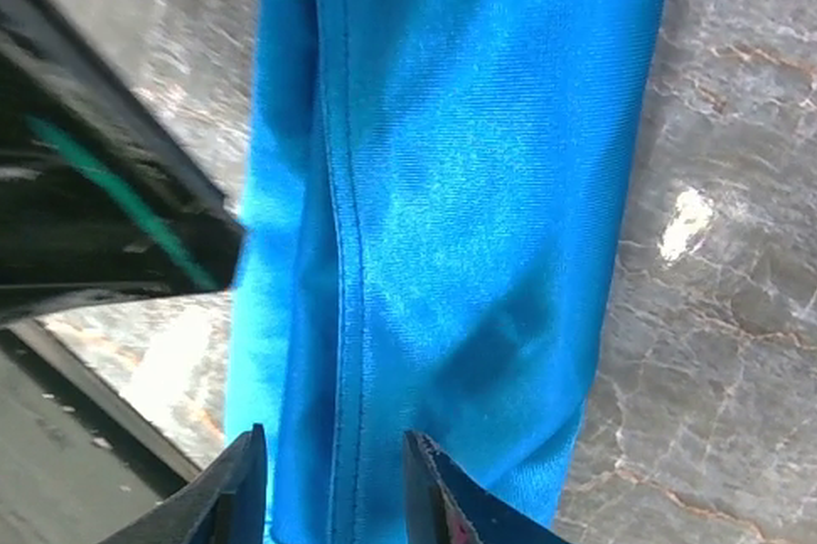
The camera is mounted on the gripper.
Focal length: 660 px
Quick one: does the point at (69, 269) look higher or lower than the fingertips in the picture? Higher.
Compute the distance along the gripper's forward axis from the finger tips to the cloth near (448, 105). 4.5 cm.
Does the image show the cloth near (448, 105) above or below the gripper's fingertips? Above.
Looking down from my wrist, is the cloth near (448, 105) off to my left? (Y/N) N.
